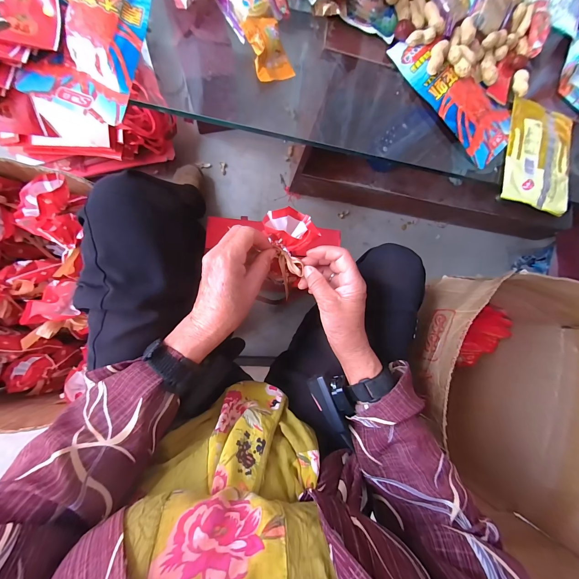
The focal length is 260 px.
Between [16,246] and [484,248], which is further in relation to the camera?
[484,248]

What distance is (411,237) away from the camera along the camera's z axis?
33.51 inches

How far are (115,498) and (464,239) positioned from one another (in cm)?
101.4

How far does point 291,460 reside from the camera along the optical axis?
11.38 inches

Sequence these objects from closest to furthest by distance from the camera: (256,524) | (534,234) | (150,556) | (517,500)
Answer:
(150,556)
(256,524)
(517,500)
(534,234)

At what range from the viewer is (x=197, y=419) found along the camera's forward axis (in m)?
0.314

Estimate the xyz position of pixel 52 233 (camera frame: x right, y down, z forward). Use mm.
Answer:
(-350, -82, 381)

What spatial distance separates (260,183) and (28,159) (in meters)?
0.590

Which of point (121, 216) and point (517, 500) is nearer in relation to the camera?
point (121, 216)

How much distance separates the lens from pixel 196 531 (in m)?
0.184

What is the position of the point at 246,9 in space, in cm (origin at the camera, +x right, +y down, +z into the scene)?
(-4.7, -30.7, 28.4)

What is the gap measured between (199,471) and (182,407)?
2.66 inches

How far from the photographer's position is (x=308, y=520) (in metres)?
0.204

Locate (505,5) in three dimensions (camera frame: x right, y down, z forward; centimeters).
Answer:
(27.1, -35.6, 32.4)

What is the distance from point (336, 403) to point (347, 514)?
10.8 centimetres

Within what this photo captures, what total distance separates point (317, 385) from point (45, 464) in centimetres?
26.4

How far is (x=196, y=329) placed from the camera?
10.82 inches

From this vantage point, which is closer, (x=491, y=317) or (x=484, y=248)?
(x=491, y=317)

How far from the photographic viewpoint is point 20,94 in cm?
26.6

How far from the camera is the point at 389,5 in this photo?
32.5 centimetres

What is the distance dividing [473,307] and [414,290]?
0.396 ft

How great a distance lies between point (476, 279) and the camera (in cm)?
48.5

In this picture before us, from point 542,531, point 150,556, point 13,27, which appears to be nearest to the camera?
point 150,556
